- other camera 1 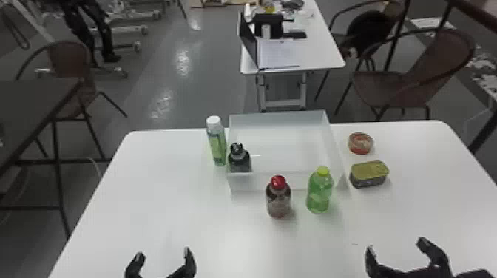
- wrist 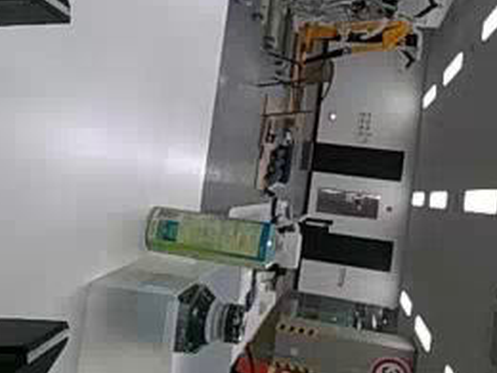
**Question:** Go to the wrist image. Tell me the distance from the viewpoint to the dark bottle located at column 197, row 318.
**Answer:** As far as I can tell, the dark bottle located at column 197, row 318 is 40.8 cm from the camera.

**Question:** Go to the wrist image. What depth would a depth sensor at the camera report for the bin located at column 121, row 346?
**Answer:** The bin located at column 121, row 346 is at a depth of 38.6 cm.

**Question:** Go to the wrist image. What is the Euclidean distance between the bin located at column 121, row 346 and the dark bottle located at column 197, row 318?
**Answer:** The distance from the bin located at column 121, row 346 to the dark bottle located at column 197, row 318 is 7.2 cm.

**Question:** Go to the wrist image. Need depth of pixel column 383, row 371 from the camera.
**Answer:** From the lens, pixel column 383, row 371 is about 479.4 cm away.

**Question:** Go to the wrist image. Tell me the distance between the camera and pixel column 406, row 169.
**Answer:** Pixel column 406, row 169 has a depth from the camera of 876.2 cm.

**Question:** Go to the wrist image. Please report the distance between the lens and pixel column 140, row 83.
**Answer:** The picture puts pixel column 140, row 83 at a depth of 44.8 cm.

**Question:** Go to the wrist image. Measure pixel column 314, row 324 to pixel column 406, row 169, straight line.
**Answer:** The estimated distance from pixel column 406, row 169 to pixel column 314, row 324 is 382.1 cm.

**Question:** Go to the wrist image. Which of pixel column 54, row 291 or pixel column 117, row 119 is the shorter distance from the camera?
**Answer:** Weighing pixel column 54, row 291 against pixel column 117, row 119 for camera distance, the nearer is pixel column 54, row 291.

